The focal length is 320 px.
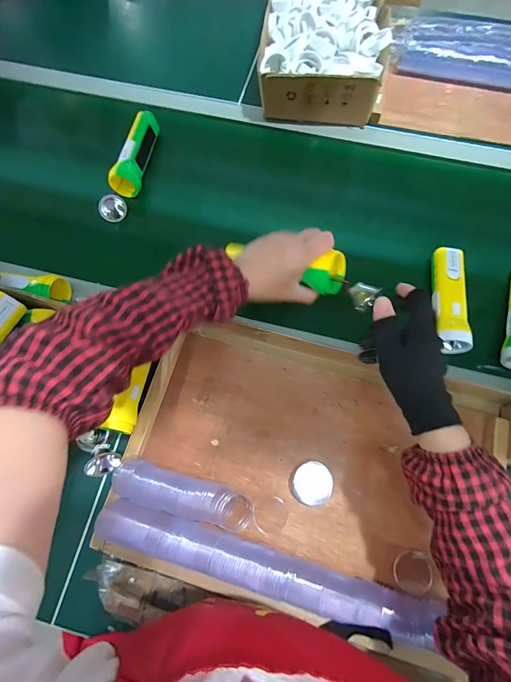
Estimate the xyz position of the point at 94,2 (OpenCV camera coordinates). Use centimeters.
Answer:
(-42.3, -88.8, 83.4)

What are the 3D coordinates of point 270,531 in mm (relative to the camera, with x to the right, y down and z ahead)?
(19, 242, 404)

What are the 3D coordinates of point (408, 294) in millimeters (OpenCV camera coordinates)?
(172, -52, 356)

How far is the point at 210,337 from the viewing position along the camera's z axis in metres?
0.477

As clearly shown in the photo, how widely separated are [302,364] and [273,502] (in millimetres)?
192

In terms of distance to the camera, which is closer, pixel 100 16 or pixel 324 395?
pixel 324 395

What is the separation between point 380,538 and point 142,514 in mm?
296

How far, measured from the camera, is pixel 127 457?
416mm

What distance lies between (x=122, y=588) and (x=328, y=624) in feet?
0.784

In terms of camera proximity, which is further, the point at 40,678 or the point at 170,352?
the point at 170,352

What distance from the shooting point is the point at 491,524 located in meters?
0.273

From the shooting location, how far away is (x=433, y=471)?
29.5 centimetres

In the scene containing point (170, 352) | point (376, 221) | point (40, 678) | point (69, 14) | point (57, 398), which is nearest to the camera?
point (40, 678)

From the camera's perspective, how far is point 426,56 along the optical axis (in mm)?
633

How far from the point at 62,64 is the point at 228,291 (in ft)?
3.352

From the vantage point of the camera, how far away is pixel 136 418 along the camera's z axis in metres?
0.429

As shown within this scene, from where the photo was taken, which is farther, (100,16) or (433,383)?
(100,16)

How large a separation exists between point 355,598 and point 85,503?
0.351 m

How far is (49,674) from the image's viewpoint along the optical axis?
0.160 meters

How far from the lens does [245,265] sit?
378 mm

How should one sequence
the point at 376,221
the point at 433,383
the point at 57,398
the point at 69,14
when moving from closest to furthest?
the point at 57,398, the point at 433,383, the point at 376,221, the point at 69,14

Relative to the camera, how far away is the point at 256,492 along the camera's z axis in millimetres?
421

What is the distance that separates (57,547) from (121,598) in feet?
0.373
